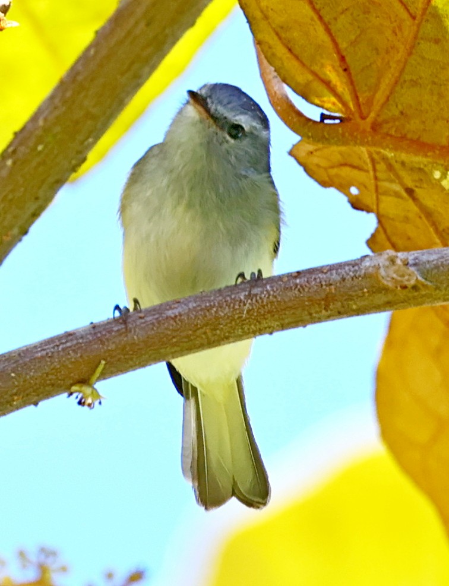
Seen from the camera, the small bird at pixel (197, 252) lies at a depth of 0.298 m.
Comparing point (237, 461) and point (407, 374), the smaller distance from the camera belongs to point (407, 374).
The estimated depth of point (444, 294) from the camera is 0.201 m.
